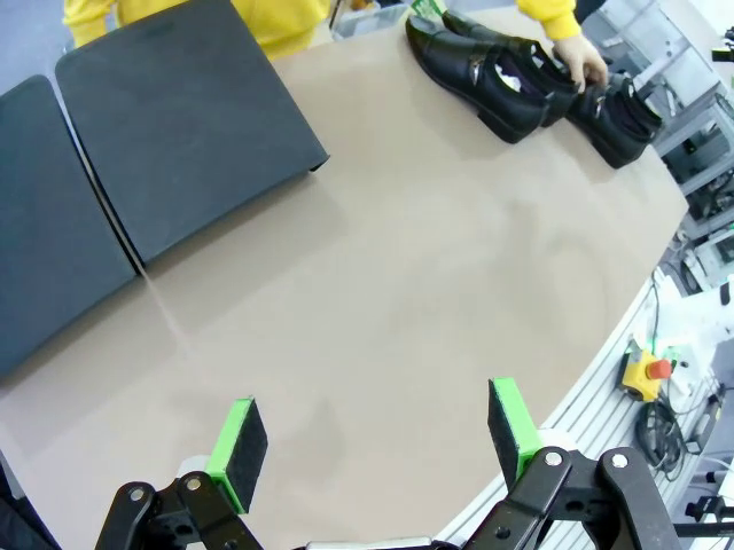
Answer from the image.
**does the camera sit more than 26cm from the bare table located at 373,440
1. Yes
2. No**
1

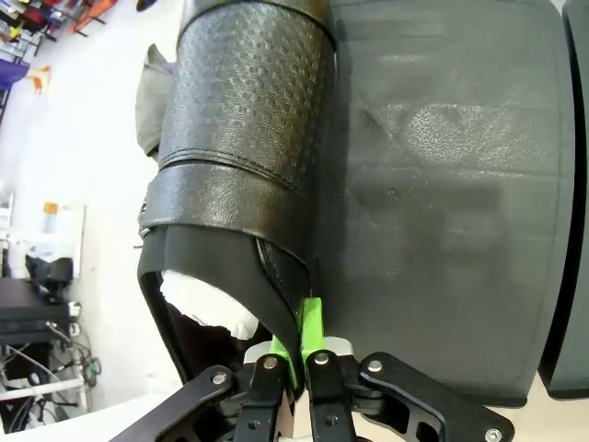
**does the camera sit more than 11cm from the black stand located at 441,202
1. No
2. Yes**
2

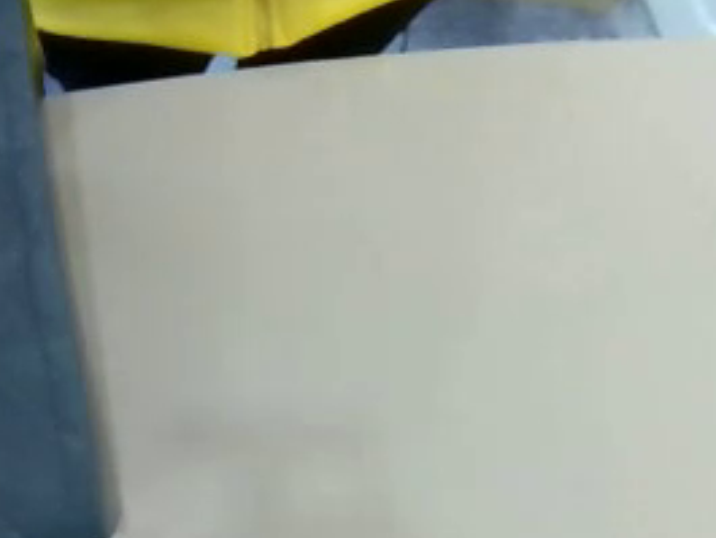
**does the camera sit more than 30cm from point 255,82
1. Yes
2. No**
1

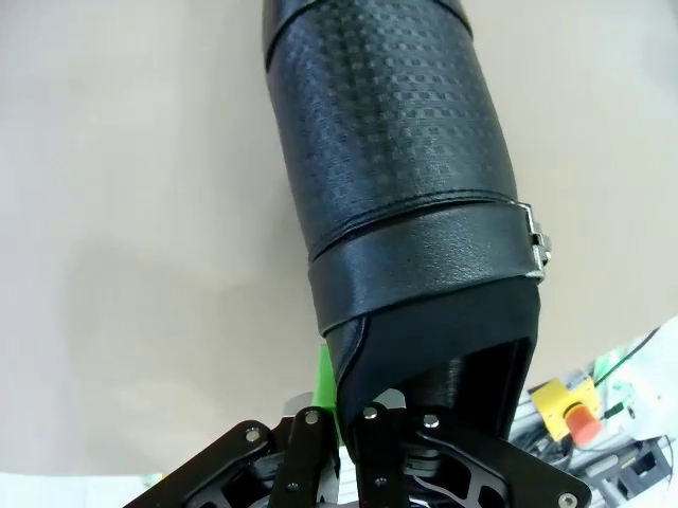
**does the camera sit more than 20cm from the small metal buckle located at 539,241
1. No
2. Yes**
1

